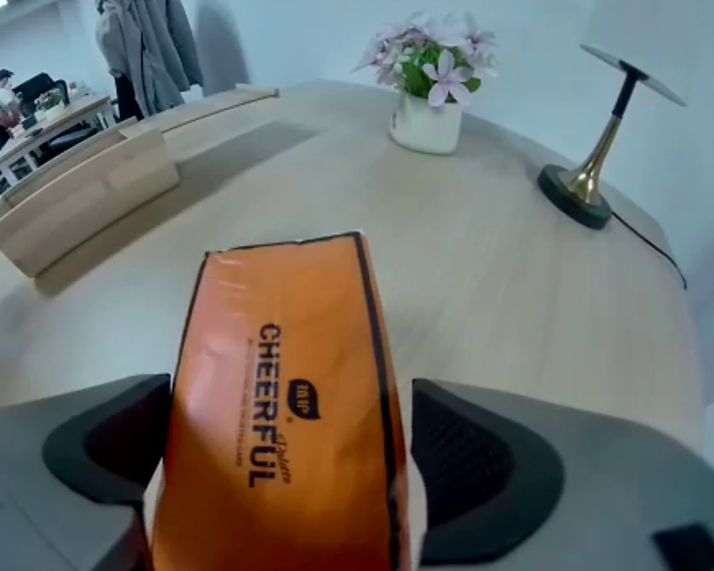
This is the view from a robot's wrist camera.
**Question:** between pixel (x=145, y=122) and pixel (x=306, y=363) which is further from camera
**Answer:** pixel (x=145, y=122)

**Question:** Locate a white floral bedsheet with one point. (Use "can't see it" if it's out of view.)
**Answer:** can't see it

**Question:** Locate the orange tissue pack and estimate the distance from the camera (metres). (Use "can't see it" if it's out of view.)
**Answer:** (x=283, y=388), 0.10 m

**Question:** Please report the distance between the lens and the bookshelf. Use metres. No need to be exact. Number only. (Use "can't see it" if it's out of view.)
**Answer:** can't see it

